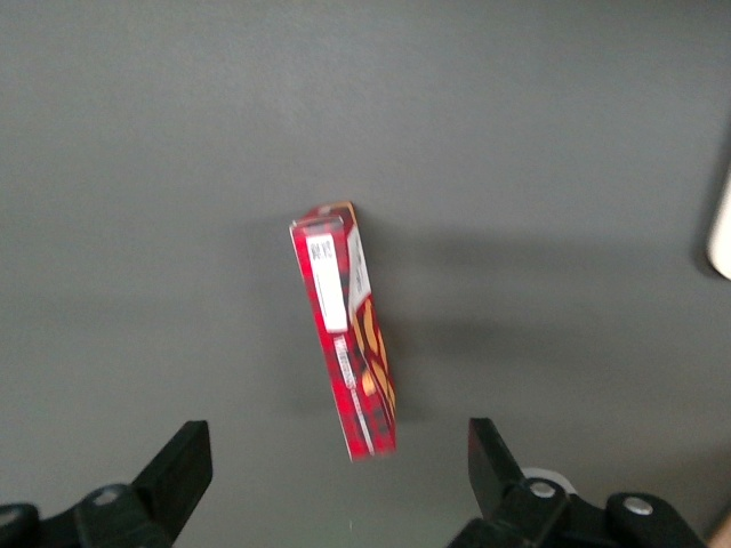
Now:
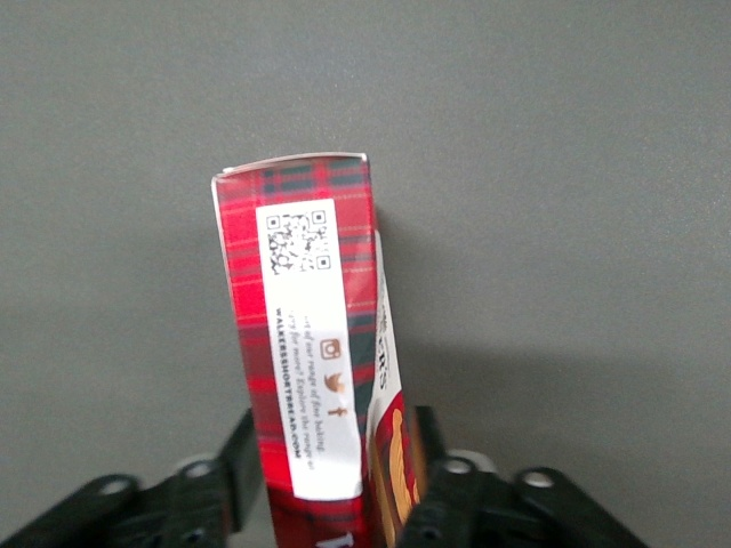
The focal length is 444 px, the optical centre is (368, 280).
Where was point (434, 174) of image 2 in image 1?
[380, 187]
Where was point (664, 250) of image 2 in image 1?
[493, 220]
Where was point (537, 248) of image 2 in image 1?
[431, 221]
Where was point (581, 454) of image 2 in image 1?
[455, 316]
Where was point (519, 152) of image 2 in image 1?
[421, 174]
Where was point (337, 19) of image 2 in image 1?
[326, 109]
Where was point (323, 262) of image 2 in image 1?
[328, 256]
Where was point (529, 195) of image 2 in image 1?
[426, 196]
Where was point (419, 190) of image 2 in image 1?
[373, 195]
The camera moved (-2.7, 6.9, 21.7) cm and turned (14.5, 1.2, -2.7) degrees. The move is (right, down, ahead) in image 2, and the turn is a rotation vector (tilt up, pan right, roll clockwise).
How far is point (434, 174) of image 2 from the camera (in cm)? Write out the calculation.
Same point in image 1: (380, 187)
Lens distortion: small
With the camera's turn undone = (380, 187) rotated by (-14.5, -1.2, 2.7) degrees = (372, 301)
Parallax in y = 301 - 174 = 127 px
Pixels from centre = 301 - 280 = 21 px
Depth = (focal length * move down - pixels from centre * move ahead) / parallax = (444 * 6.9 - 21 * 21.7) / 127 = (3063.6 - 455.7) / 127 = 2607.9 / 127 = 20.5 cm
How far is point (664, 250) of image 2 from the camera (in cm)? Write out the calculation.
Same point in image 1: (493, 220)
Lens distortion: small
With the camera's turn undone = (493, 220) rotated by (-14.5, -1.2, 2.7) degrees = (483, 339)
Parallax in x = 483 - 664 = -181 px
Pixels from centre = 483 - 368 = 115 px
Depth = (focal length * move right - pixels from centre * move ahead) / parallax = (444 * (-2.7) - 115 * 21.7) / (-181) = (-1198.8 - 2495.5) / (-181) = -3694.3 / (-181) = 20.4 cm
